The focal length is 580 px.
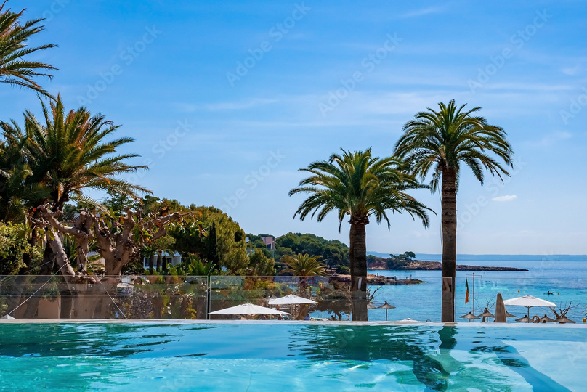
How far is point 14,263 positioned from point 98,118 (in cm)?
726

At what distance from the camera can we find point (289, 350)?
14.2 metres

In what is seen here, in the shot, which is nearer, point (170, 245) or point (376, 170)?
point (376, 170)

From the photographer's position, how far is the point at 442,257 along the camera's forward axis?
23.2 metres

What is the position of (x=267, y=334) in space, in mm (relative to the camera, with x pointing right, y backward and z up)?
(-710, -16176, -3840)

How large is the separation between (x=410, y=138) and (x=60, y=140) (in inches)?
569

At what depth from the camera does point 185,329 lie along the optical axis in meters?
16.7

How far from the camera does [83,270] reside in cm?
2031

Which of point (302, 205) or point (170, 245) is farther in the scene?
point (170, 245)

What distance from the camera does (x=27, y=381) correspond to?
1158 cm

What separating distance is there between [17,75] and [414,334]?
20.5 meters

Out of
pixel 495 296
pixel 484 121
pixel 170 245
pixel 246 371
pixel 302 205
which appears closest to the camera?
pixel 246 371

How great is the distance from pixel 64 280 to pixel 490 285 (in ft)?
44.1

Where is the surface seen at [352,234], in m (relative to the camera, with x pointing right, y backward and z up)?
(2.65, -25.86, -1.73)

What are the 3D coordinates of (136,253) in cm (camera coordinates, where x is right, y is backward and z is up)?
(-601, -2243, -221)

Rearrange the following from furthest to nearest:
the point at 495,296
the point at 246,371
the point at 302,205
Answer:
the point at 302,205
the point at 495,296
the point at 246,371

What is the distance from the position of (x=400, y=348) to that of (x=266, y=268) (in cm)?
4649

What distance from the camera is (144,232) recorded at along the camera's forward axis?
2112 cm

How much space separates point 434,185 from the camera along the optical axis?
2443 centimetres

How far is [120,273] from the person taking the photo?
880 inches

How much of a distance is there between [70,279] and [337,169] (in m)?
12.6

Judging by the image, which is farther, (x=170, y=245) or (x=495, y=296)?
(x=170, y=245)

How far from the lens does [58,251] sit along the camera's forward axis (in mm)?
21879
